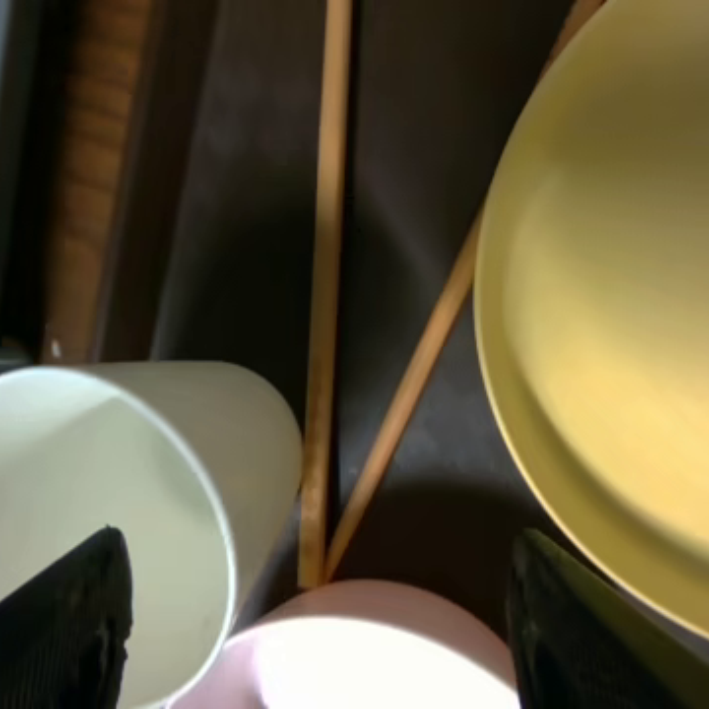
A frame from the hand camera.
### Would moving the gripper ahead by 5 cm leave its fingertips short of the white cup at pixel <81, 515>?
Yes

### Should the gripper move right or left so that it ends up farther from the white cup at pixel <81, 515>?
Right

